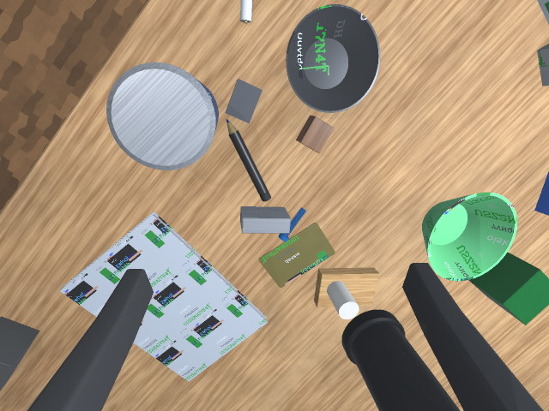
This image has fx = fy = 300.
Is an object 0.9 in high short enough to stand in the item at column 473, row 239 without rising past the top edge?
Yes
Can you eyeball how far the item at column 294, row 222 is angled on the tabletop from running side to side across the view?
~55 deg
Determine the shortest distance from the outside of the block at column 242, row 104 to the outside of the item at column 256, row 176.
~0.2 in
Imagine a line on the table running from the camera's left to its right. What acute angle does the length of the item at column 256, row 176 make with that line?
~65 deg
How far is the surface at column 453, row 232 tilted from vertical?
~90 deg
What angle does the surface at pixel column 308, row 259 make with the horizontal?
~0 deg
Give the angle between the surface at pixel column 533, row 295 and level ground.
~0 deg
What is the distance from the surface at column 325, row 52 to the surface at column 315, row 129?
~3.0 in
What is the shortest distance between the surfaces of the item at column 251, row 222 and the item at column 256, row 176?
~0.3 in
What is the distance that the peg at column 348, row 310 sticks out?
~1.7 in
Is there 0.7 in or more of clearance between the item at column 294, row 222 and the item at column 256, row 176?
Yes
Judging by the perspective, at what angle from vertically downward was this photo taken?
~22 deg
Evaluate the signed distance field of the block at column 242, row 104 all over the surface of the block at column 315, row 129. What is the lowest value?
~2.2 in
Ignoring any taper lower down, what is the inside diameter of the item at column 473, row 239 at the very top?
~4.2 in
